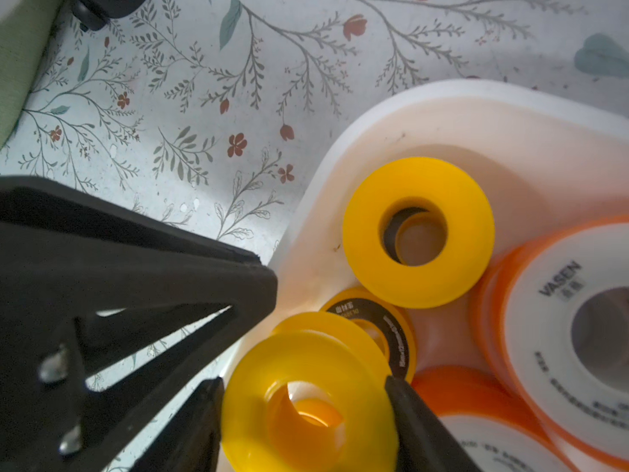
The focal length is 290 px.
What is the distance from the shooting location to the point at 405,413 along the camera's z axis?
3.04 inches

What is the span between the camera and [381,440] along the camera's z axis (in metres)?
0.083

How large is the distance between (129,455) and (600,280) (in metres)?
0.296

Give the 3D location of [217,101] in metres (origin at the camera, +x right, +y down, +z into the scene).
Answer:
(-0.074, -0.096, 0.216)

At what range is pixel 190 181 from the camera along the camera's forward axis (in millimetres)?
218

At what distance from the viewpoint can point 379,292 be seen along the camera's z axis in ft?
0.400

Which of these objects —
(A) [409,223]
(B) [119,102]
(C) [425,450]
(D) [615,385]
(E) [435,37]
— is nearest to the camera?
(C) [425,450]

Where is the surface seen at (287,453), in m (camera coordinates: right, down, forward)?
(-0.008, 0.063, 0.089)

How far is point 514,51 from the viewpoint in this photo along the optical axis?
6.14 inches

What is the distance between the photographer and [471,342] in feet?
0.477

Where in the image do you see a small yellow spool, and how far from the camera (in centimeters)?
(252, 409), 8.9 centimeters

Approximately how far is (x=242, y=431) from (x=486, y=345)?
0.329 ft

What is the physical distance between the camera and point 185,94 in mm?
225

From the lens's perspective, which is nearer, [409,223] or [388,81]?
[409,223]

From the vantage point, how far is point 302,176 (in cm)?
19.0

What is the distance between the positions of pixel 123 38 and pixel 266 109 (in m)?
0.170

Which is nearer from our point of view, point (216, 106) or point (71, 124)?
point (216, 106)

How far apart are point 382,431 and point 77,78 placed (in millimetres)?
369
